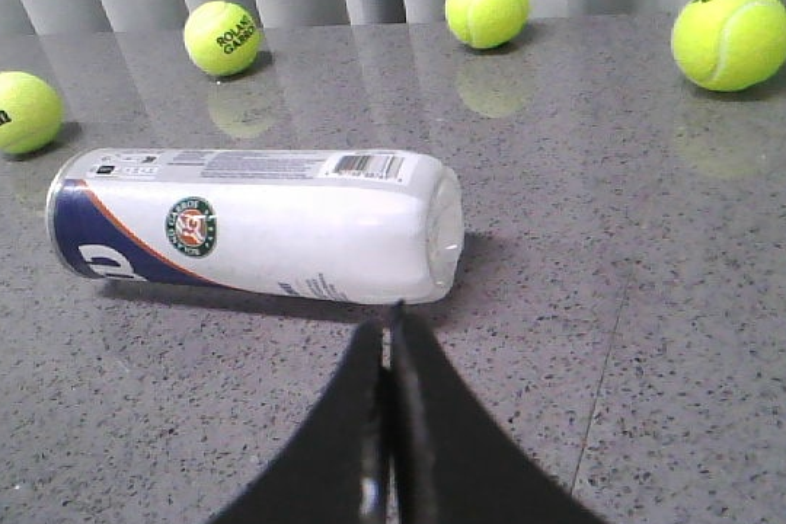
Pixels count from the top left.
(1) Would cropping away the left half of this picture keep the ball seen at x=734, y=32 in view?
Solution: yes
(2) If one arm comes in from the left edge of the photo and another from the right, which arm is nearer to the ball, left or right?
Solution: right
